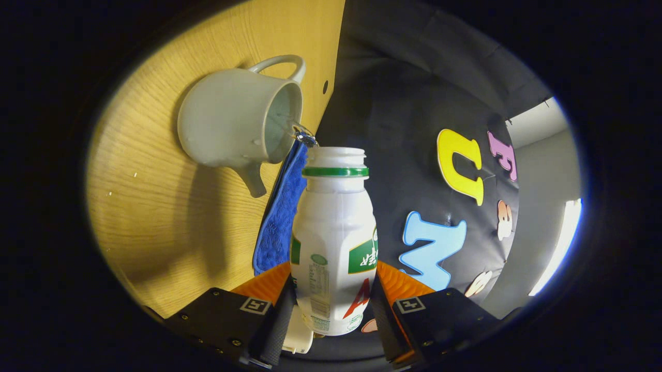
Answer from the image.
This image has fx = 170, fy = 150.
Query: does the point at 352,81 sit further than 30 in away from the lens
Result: No.
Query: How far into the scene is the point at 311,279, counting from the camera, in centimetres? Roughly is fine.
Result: Approximately 9 cm.
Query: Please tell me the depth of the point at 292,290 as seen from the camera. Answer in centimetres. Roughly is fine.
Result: Approximately 10 cm.
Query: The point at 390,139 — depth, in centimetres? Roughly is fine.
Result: Approximately 52 cm.
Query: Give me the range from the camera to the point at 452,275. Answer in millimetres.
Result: Approximately 437 mm.
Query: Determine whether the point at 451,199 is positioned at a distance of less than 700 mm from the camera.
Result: Yes.
